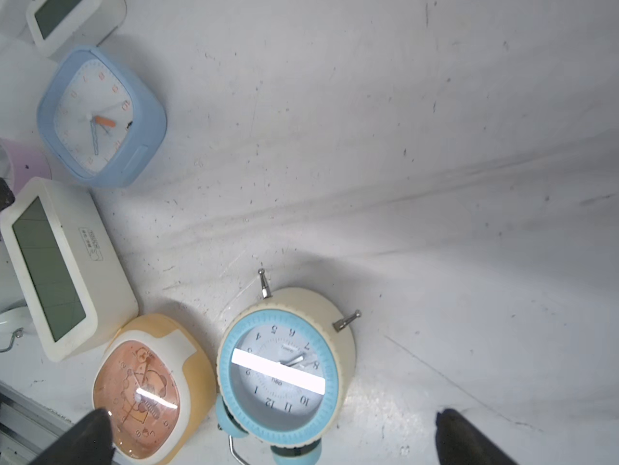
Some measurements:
how long is the white alarm clock seen at (72, 281)
[centimetres]
14.4 centimetres or so.
Give your best guess for how wide the blue clock seen at (101, 120) is. [centimetres]
Just about 10.3 centimetres.
the white alarm clock seen at (72, 281), width
[centimetres]
About 8.4 centimetres.
For this image, determine the depth of the white alarm clock seen at (72, 281). [centimetres]
About 26.0 centimetres.
Range to the blue clock seen at (101, 120) in centimetres?
The depth is 26.9 centimetres.
Distance between the blue clock seen at (101, 120) and the white alarm clock seen at (72, 281) please
[centimetres]
Approximately 12.5 centimetres.
